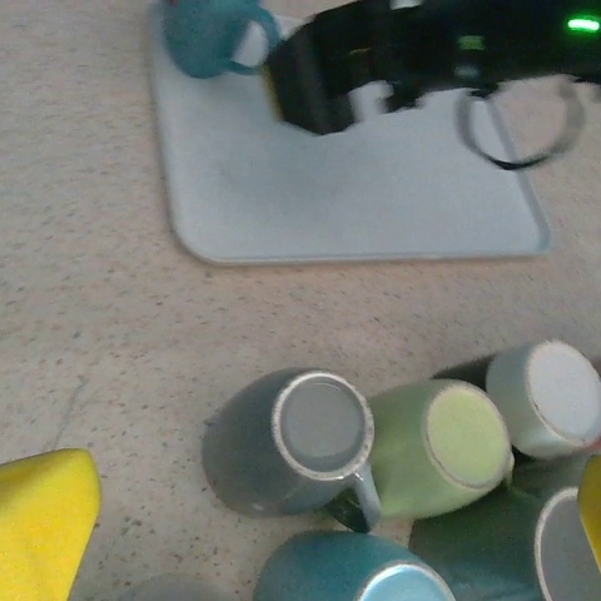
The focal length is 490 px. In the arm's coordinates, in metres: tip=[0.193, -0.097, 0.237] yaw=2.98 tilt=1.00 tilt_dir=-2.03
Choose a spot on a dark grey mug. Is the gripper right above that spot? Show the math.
Dark grey mug: pixel (287, 445)
Where the gripper would land: (176, 520)
Offset right in the picture ~ 0.031 m
Offset up in the picture ~ 0.029 m
Picture right, in the arm's axes = (cos(yaw), sin(yaw)) = (cos(2.98), sin(2.98)) = (-0.987, 0.161)
Picture up, in the arm's axes = (-sin(yaw), cos(yaw)) = (-0.161, -0.987)
Move = offset right * picture right + offset up * picture up = 0.031 * (-0.987, 0.161) + 0.029 * (-0.161, -0.987) = (-0.035, -0.024) m
New position = tip + move = (0.193, -0.097) + (-0.035, -0.024) = (0.158, -0.121) m
Distance to move = sqrt((-0.035)**2 + (-0.024)**2) = 0.042 m
Lined up (within 0.02 m)? 0.042 >= 0.02, so no
